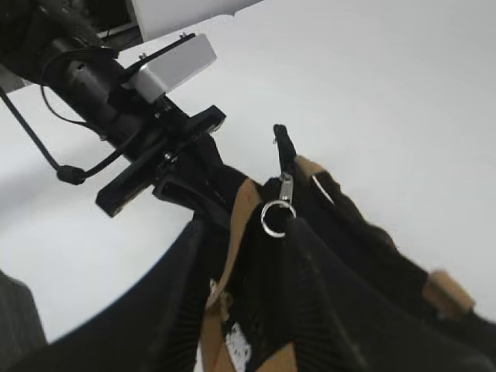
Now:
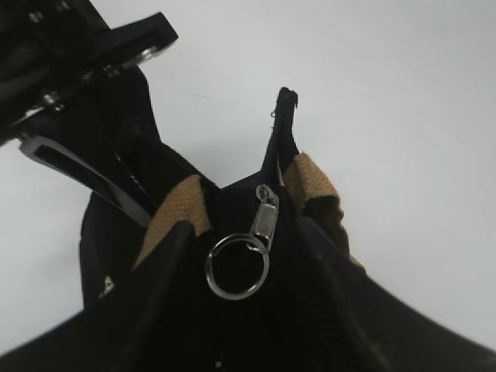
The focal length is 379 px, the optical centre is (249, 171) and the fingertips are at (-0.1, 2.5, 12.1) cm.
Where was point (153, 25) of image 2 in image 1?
[211, 112]
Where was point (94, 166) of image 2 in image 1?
[196, 189]
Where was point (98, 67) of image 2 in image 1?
[188, 137]
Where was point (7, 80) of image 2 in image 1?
[146, 150]
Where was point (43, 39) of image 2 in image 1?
[162, 124]
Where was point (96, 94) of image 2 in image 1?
[190, 150]
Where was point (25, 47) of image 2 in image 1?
[153, 132]
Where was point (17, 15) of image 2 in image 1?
[148, 116]
